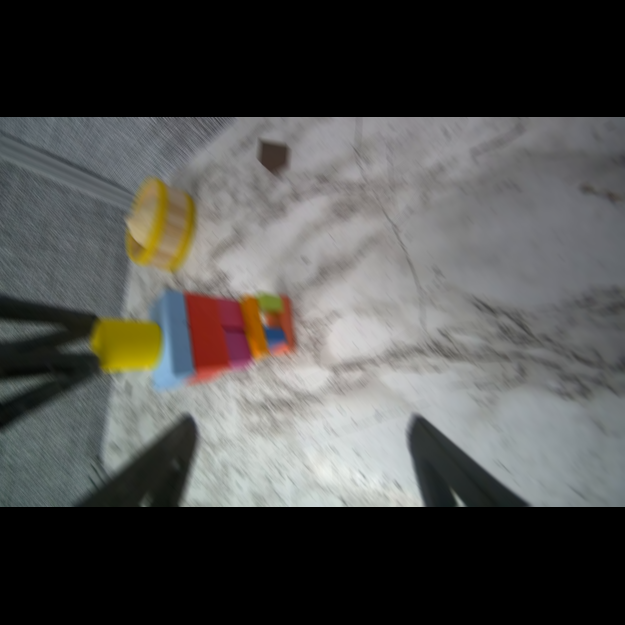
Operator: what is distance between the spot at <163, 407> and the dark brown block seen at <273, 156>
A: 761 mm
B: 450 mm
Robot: B
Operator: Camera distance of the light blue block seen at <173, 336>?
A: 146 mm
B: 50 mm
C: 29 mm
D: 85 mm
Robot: A
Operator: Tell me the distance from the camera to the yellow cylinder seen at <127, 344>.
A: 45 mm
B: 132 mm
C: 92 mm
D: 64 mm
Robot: B
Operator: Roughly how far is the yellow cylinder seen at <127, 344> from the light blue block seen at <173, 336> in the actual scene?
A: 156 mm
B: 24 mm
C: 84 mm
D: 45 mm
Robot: B
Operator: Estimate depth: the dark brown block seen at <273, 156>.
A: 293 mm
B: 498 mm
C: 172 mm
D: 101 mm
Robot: A
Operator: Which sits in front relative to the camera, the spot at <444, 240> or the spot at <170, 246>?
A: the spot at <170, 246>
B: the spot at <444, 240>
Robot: B
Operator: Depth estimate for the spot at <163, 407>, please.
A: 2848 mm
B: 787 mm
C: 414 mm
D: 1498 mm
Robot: C
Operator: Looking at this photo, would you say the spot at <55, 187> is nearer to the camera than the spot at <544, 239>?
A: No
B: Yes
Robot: A
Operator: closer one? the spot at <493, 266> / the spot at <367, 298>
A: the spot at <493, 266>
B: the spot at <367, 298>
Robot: A
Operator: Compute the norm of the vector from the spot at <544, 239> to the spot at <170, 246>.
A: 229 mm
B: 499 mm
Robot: B
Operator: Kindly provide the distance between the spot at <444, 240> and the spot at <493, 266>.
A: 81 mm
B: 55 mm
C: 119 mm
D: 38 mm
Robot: D
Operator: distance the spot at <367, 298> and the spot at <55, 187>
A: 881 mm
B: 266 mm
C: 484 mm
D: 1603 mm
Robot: A
